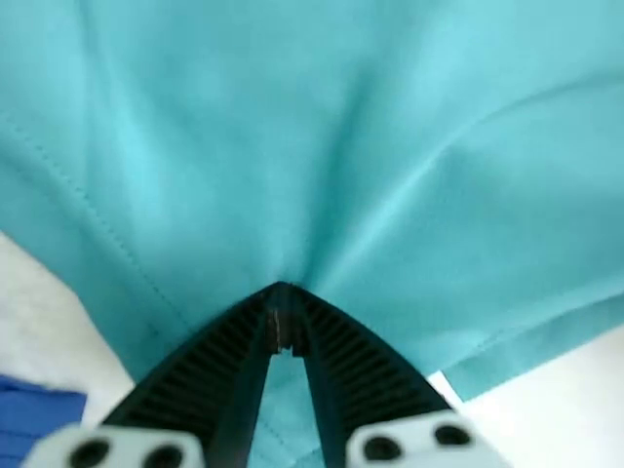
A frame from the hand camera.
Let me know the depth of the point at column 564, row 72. Maybe 118 millimetres.
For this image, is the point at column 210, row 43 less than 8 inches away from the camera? yes
